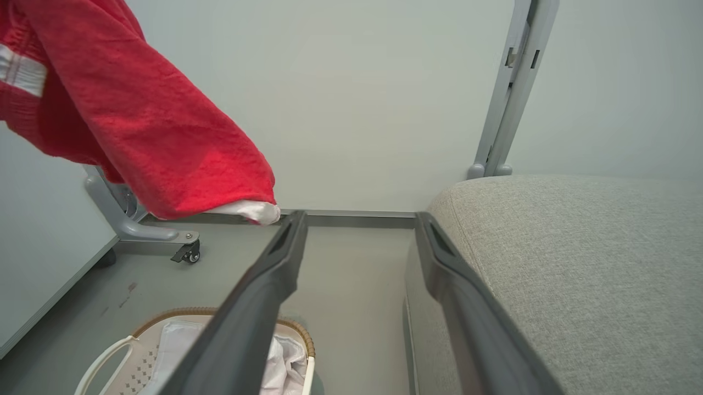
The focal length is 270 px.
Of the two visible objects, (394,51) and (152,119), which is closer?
(152,119)

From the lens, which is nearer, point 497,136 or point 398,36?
point 398,36

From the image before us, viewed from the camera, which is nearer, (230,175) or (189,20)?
(230,175)

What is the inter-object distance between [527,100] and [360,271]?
55.9 cm

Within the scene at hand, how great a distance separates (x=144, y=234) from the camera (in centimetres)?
68.0

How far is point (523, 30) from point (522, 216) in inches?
17.05

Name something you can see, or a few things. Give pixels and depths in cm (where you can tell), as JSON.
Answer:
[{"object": "red garment", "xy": [137, 120], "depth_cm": 19.5}, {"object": "basket", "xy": [110, 356]}]

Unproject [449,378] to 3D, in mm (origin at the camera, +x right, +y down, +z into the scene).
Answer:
(94, 174, 251)

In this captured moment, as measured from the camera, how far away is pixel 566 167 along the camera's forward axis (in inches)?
26.18

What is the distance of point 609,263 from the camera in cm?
24.3

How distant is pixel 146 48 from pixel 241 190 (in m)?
0.127

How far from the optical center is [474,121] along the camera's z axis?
2.035ft

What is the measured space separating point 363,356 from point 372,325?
0.067 m

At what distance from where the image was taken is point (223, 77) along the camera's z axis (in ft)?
1.931

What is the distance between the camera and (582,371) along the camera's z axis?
0.594 feet

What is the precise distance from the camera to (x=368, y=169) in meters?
0.701

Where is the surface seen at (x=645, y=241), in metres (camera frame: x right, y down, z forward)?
(0.301, 0.046, 0.259)

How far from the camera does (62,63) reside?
0.162 metres
